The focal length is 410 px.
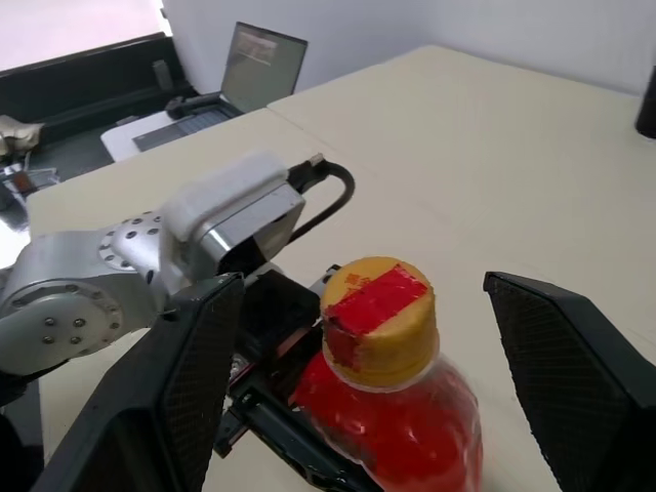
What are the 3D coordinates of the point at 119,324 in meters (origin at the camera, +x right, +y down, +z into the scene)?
(-0.103, 0.040, 0.205)

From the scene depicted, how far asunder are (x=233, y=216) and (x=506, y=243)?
0.32 metres

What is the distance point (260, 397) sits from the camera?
14.7cm

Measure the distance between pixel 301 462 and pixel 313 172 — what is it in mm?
103

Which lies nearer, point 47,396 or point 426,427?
point 426,427

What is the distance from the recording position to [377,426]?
0.11 metres

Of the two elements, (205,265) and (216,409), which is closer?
(216,409)

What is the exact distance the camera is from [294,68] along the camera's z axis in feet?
2.65

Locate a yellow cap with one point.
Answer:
[377, 321]

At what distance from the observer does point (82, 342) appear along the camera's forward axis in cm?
20.0

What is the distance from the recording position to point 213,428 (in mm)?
79

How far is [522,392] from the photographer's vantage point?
0.09 meters

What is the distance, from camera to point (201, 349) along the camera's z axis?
2.91 inches

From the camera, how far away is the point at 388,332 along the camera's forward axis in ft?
0.30

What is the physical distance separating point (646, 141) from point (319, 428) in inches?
21.90

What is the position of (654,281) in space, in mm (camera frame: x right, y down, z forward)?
(273, 30, 329)

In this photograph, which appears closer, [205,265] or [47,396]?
[205,265]

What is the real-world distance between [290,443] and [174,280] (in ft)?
0.25
